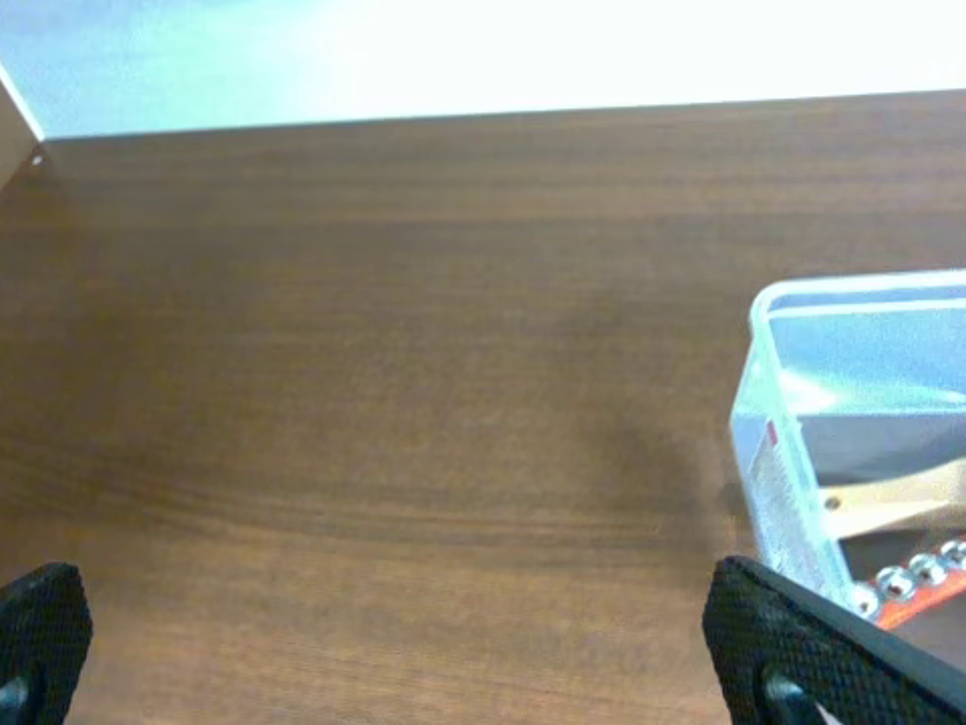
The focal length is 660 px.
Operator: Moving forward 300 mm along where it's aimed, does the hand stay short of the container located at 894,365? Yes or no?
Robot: No.
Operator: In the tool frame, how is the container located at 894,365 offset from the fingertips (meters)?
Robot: 0.26 to the right, then 0.08 down, then 0.23 forward
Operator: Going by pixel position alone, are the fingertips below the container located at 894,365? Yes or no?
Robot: Yes.
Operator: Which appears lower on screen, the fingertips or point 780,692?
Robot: Point 780,692.
